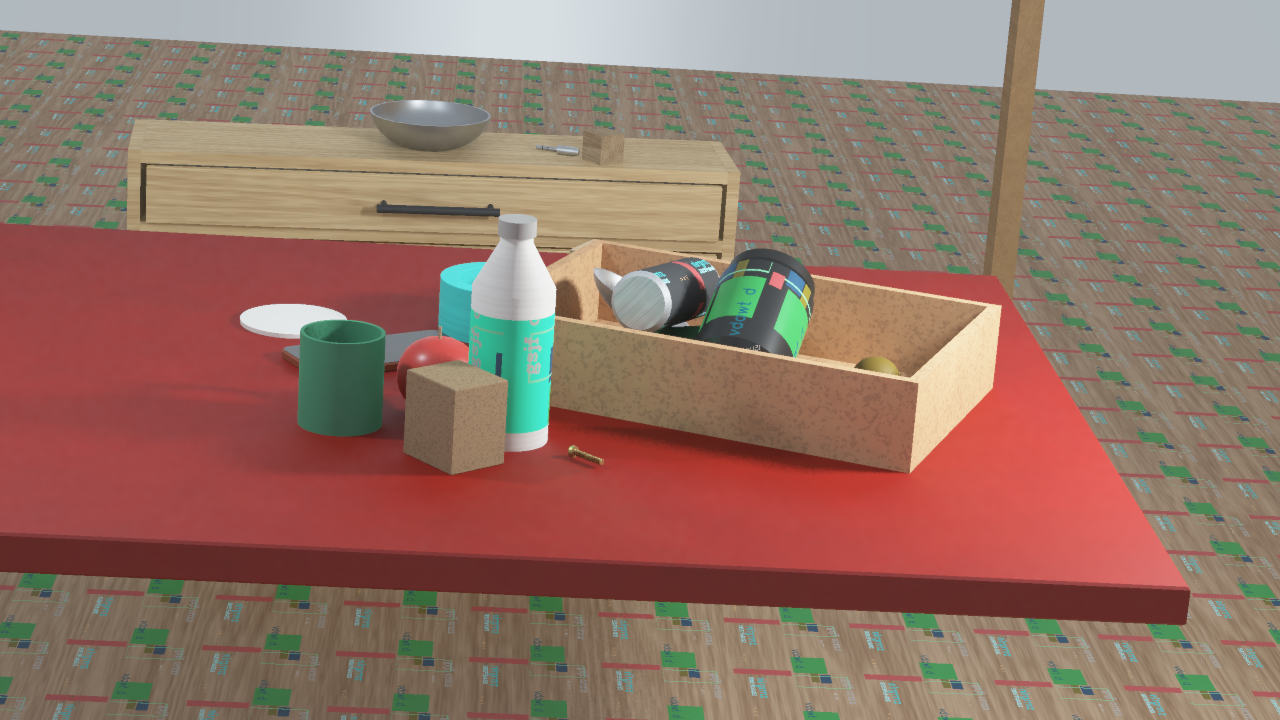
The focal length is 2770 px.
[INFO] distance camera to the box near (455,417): 2.1 meters
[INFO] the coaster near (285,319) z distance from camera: 2.5 meters
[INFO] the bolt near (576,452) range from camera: 2.2 meters
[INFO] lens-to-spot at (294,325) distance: 2.5 meters
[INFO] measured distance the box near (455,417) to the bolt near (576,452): 0.1 meters
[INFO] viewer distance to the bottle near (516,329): 2.1 meters
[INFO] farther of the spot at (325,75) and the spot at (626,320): The spot at (325,75)
